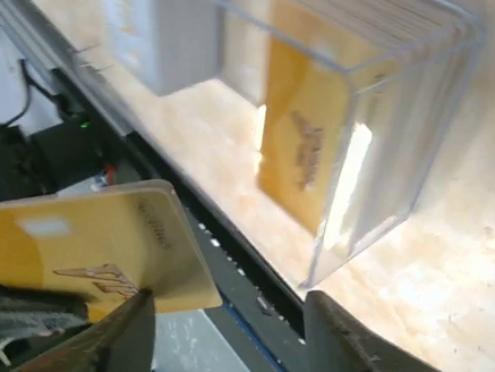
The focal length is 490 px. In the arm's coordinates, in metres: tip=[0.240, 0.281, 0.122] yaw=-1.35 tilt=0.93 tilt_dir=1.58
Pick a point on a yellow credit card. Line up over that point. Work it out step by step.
Yellow credit card: at (103, 244)
Going straight down, the gripper lands at: (365, 223)
Gap right in the image ≈ -0.015 m
Gap up in the image ≈ 0.027 m, ignoring height (the point only appears below the landing spot because of the viewpoint)
Image right, in the arm's axes = (cos(yaw), sin(yaw)) = (cos(-1.35), sin(-1.35)) = (0.219, -0.976)
Image up, in the arm's axes = (-sin(yaw), cos(yaw)) = (0.976, 0.219)
Move = gap right × image right + gap up × image up = -0.015 × (0.219, -0.976) + 0.027 × (0.976, 0.219) = (0.023, 0.021) m
Target = tip + move = (0.240, 0.281) + (0.023, 0.021) = (0.263, 0.302) m
Distance to move = √(0.023² + 0.021²) = 0.031 m
Lined up before moving (within 0.02 m)? 0.031 ≥ 0.02, so no
